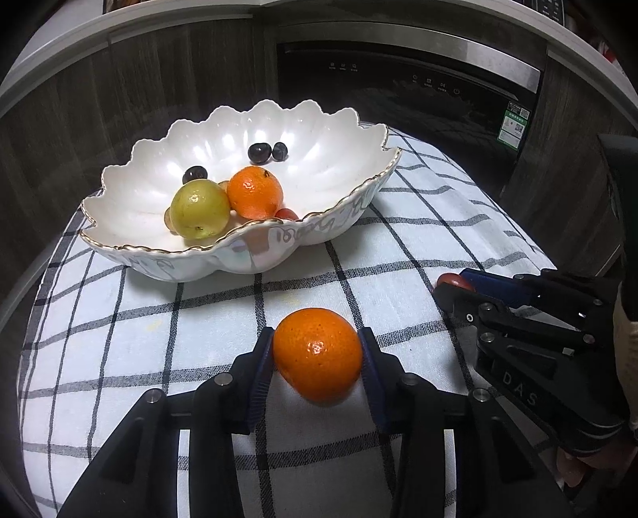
What's the distance from my viewpoint to the point at (189, 163)? Tell me briefly.

Roughly 25.5 cm.

For the log: distance between the point at (310, 398) and the point at (243, 359)? Tell me briefly.

Looks like 3.5 cm.

depth of the point at (182, 113)
Tell me briefly.

40.2 cm.

Estimate the camera's range to the point at (243, 359). Answer in a sentence.

I'd estimate 9.0 cm.

Estimate how far from the lens the point at (109, 316) is. Tell me briefly.

Roughly 14.1 cm from the viewpoint.

